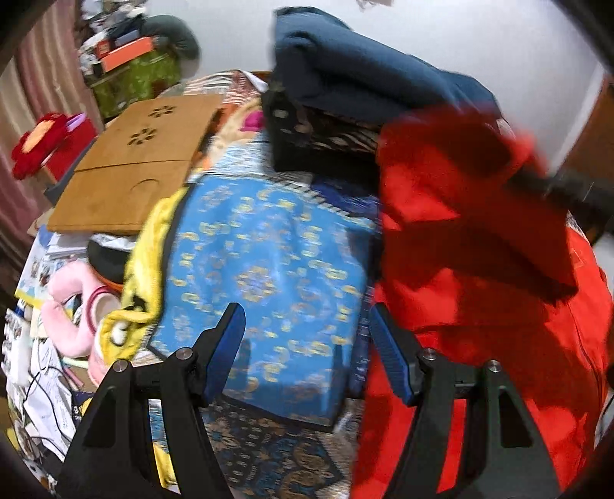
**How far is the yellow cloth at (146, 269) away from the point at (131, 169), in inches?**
11.7 inches

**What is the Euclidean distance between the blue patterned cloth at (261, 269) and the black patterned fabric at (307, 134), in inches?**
5.2 inches

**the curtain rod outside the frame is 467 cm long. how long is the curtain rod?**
the curtain rod is 467 cm long.

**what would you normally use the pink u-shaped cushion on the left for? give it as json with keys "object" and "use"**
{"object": "pink u-shaped cushion", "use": "supporting the neck while resting or travelling"}

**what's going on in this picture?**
a black gripper is reaching over a messy pile of clothes and fabrics, with a cardboard-looking piece, a pink plush-looking thing and other clutter off to the left.

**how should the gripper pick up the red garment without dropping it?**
pinch a thick fold, lift slowly

